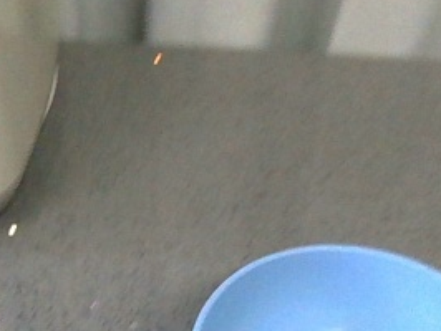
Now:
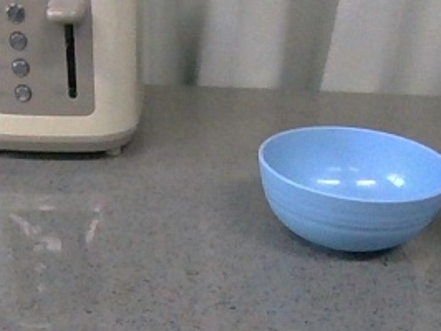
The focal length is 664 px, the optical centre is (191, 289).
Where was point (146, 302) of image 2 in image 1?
out of view
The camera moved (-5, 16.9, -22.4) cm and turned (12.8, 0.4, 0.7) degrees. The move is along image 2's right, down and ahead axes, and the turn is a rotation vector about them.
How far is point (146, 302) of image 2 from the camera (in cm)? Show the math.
In image 1: out of view, so can't triangulate
Depth by eye ≈ 39.8 cm
